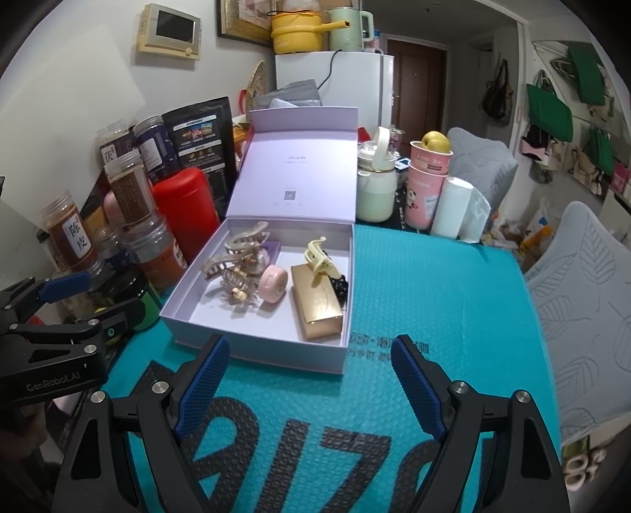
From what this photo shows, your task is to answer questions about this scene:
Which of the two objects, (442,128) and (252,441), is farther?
(442,128)

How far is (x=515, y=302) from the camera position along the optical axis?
29.7 centimetres

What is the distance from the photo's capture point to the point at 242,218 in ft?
1.307

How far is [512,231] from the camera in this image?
1514mm

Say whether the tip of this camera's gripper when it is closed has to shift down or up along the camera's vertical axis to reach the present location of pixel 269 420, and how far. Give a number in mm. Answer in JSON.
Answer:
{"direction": "down", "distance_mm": 119}

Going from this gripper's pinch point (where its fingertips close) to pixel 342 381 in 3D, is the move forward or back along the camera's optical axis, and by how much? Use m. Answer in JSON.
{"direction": "forward", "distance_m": 0.117}

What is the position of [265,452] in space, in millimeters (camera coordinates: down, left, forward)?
(180, 44, 186)

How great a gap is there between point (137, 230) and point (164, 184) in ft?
0.278

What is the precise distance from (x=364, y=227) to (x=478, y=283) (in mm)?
237

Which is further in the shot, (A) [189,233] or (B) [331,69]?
(B) [331,69]

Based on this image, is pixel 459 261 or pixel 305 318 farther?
pixel 459 261

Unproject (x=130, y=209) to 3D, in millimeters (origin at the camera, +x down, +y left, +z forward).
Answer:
(-85, 254, 267)

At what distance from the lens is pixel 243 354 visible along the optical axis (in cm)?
26.0

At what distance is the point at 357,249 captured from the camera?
0.408 m

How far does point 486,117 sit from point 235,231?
8.557ft

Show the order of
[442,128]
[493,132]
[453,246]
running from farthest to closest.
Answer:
1. [442,128]
2. [493,132]
3. [453,246]

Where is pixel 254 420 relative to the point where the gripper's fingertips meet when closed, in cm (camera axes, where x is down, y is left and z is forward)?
(12.0, 5.9, 8.2)

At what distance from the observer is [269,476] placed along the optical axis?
0.166 m

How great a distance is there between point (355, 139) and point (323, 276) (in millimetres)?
296

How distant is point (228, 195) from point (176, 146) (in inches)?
5.91

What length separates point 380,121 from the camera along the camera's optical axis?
878mm

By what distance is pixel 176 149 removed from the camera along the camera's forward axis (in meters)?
0.364

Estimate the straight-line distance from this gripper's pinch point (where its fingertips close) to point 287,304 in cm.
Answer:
20.0

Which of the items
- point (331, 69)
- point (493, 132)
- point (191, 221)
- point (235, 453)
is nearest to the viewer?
point (235, 453)

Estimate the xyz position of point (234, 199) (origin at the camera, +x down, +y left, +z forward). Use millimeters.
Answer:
(-127, 138, 410)

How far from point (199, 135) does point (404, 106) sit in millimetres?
3696

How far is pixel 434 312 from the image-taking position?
0.307m
